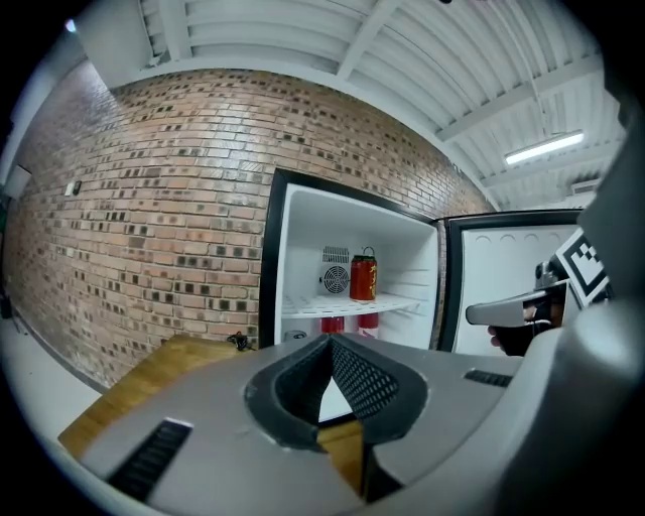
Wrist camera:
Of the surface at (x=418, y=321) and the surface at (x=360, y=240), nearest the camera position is the surface at (x=418, y=321).
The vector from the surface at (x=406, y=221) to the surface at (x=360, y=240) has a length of 19.4 centimeters.
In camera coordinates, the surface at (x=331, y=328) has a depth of 38.9 centimeters.
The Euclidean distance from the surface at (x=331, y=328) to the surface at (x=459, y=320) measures 32.0 centimeters.
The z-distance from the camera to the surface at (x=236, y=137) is 60.8 centimeters.
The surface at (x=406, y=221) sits 30.4 centimeters from the camera.
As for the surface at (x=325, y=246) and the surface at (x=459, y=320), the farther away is the surface at (x=325, y=246).
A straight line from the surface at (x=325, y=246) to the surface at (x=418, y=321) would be 34.3 centimeters long.
